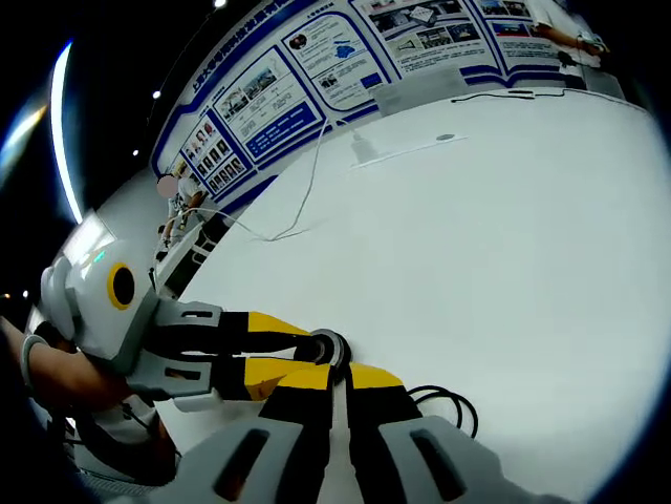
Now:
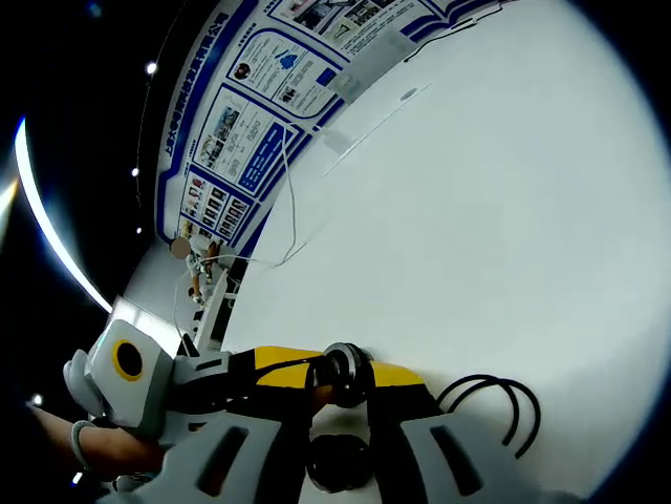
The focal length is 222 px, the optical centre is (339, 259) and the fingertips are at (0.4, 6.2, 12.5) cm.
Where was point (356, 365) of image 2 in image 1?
[340, 354]
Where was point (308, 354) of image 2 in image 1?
[297, 331]
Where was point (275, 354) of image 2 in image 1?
[268, 323]
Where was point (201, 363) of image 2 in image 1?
[189, 311]
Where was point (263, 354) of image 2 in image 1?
[257, 320]
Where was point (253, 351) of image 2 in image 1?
[246, 314]
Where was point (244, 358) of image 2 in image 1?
[236, 318]
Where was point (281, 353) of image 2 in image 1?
[274, 323]
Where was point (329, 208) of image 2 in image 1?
[338, 209]
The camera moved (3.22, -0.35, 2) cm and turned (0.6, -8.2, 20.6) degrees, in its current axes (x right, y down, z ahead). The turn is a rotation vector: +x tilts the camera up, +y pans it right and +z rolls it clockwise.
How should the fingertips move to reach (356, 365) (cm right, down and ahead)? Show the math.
Same point in image 1: (340, 354)
Lens distortion: small
With the camera's turn undone = (340, 354) rotated by (-0.6, 8.2, -20.6) degrees = (406, 346)
Disparity in x = 406 − 356 = 50 px
Pixels from centre = 406 − 339 = 67 px
Depth = (focal length × move right − pixels from centre × move ahead) ÷ disparity = (222 × 3.22 − 67 × 2) ÷ 50 = (714.84 − 134) ÷ 50 = 580.84 ÷ 50 = 11.6 cm
Right of the camera ≈ 1.0 cm
Down from the camera ≈ 6.1 cm
From the fingertips = (right, down, depth) − fingertips = (1.0, 6.1, 11.6) − (0.4, 6.2, 12.5) = (0.6, -0.1, -0.9) cm
Is that point where the fingertips would close? yes
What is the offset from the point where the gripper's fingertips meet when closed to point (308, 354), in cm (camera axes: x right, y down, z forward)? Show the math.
Same point in image 1: (297, 331)
Lens distortion: small
With the camera's turn undone = (297, 331) rotated by (-0.6, 8.2, -20.6) degrees = (357, 337)
Disparity in x = 357 − 308 = 49 px
Pixels from centre = 357 − 339 = 18 px
Depth = (focal length × move right − pixels from centre × move ahead) ÷ disparity = (222 × 3.22 − 18 × 2) ÷ 49 = (714.84 − 36) ÷ 49 = 678.84 ÷ 49 = 13.9 cm
Right of the camera ≈ -2.1 cm
Down from the camera ≈ 6.4 cm
From the fingertips = (right, down, depth) − fingertips = (-2.1, 6.4, 13.9) − (0.4, 6.2, 12.5) = (-2.5, 0.2, 1.4) cm
Is that point where the fingertips would close? maybe
